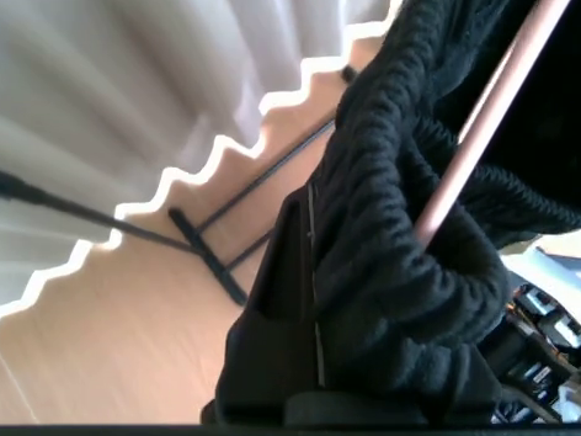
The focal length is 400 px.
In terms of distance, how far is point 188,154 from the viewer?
4.439ft

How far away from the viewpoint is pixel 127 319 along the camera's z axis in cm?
139.7

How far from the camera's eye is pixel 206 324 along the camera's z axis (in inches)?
53.12

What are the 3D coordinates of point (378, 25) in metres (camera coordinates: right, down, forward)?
(0.301, -0.660, 1.352)

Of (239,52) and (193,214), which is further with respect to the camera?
(193,214)

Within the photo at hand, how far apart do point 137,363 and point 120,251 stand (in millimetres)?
399

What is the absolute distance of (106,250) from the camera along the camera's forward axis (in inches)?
57.74

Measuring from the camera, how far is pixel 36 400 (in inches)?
54.08

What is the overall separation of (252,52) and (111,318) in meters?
1.01

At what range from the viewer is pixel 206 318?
4.443 ft

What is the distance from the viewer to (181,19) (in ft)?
2.83

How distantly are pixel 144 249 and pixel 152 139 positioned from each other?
0.46 m

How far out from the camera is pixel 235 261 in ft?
4.50

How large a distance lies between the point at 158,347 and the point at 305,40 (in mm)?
1105

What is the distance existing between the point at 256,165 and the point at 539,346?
40.25 inches

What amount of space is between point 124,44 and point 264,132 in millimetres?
693

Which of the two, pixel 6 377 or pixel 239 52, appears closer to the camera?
pixel 239 52

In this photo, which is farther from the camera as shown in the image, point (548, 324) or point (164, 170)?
point (164, 170)

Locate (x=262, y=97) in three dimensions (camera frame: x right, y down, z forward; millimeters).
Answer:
(-92, -399, 1332)

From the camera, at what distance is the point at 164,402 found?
130.4cm

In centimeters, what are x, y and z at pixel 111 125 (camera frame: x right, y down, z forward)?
(-45.3, -23.5, 102.1)
